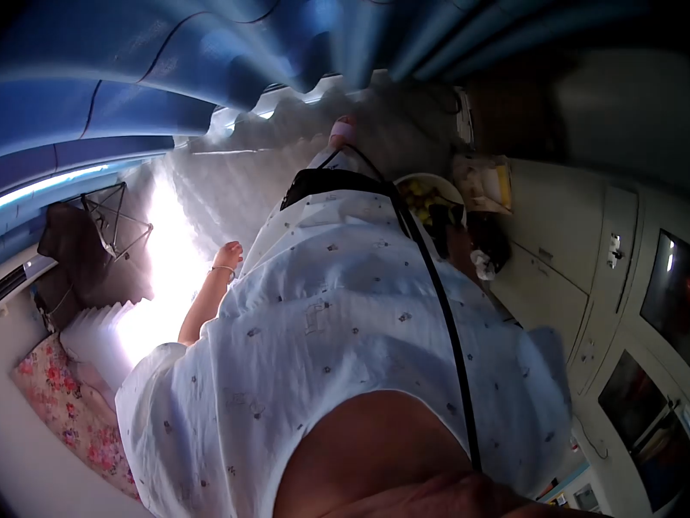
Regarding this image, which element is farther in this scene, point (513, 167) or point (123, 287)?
point (123, 287)

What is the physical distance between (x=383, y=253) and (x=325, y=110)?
1189 mm

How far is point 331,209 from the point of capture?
0.335 m

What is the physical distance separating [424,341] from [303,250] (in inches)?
5.45

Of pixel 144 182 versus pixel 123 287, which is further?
pixel 123 287

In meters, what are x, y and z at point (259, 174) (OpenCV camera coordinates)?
(-0.443, -0.444, 1.285)

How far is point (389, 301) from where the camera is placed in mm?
220

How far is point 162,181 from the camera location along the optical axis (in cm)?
126.7

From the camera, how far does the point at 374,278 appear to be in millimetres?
248

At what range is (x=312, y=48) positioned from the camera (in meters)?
0.656

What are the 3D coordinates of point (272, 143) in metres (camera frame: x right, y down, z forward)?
(-0.365, -0.589, 1.221)

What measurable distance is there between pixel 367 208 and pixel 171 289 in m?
1.645

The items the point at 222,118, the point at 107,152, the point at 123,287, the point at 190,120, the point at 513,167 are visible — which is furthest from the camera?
the point at 123,287

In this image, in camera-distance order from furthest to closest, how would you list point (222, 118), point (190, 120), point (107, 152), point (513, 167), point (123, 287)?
point (123, 287)
point (222, 118)
point (513, 167)
point (190, 120)
point (107, 152)

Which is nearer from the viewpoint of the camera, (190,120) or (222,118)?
(190,120)

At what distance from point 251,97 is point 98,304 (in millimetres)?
2116

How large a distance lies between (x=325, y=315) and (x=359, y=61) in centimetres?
86.5

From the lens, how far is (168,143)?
101.6 cm

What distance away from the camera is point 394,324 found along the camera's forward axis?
0.213 metres

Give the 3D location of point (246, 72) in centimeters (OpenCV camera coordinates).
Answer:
(-33.4, -64.4, 69.9)

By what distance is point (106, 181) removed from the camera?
40.85 inches

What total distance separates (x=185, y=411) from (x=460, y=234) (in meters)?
0.641

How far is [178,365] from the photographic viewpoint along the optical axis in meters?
0.173
